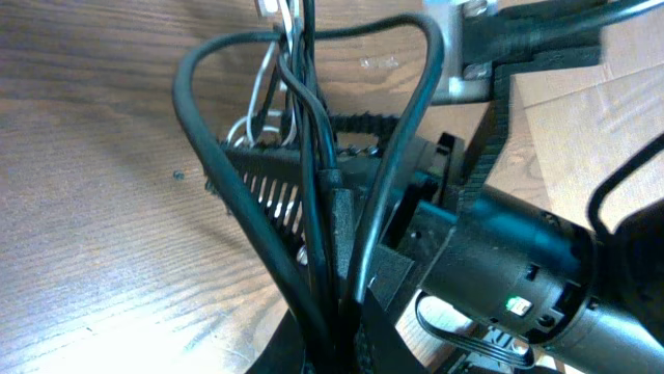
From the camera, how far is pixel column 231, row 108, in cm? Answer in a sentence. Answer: In this image, the depth of pixel column 231, row 108 is roughly 32.9 centimetres.
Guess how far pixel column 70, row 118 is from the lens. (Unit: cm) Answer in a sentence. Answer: From the lens, pixel column 70, row 118 is about 24.5 centimetres away.
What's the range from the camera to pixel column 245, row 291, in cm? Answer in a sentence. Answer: Pixel column 245, row 291 is at a depth of 30.8 centimetres.
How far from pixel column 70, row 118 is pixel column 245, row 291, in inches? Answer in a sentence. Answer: As the crow flies, pixel column 245, row 291 to pixel column 70, row 118 is 7.7 inches.
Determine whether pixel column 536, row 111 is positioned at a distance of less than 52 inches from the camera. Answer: Yes.
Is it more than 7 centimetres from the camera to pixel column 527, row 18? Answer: Yes.
